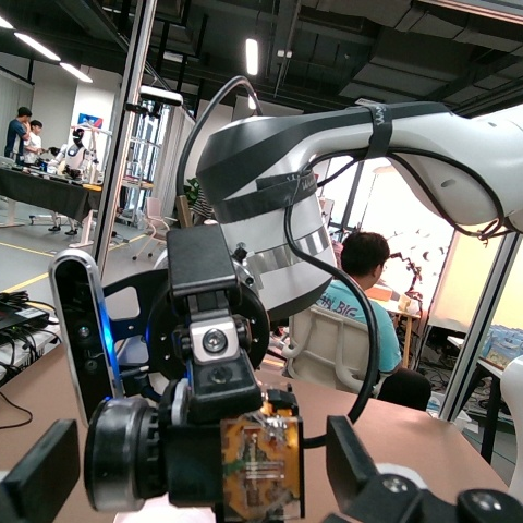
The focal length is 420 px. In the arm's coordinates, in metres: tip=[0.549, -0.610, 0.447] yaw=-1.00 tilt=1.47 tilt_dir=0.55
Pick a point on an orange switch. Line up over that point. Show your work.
Orange switch: at (259, 463)
Spot straight below the gripper: (204, 425)
Error right in the image ~ 0.023 m
Error up in the image ~ -0.009 m
Image right, in the arm's axes = (cos(yaw), sin(yaw)) = (cos(-1.00), sin(-1.00)) = (0.540, -0.841)
Image up, in the arm's axes = (-sin(yaw), cos(yaw)) = (0.841, 0.540)
Move = error right * image right + error up * image up = 0.023 * (0.540, -0.841) + (-0.009) * (0.841, 0.540) = (0.005, -0.024) m
New position = tip + move = (0.549, -0.610) + (0.005, -0.024) = (0.554, -0.634) m
Length of the move = sqrt(0.005**2 + (-0.024)**2) = 0.025 m
Lined up already (within 0.02 m)? 0.025 >= 0.02, so no
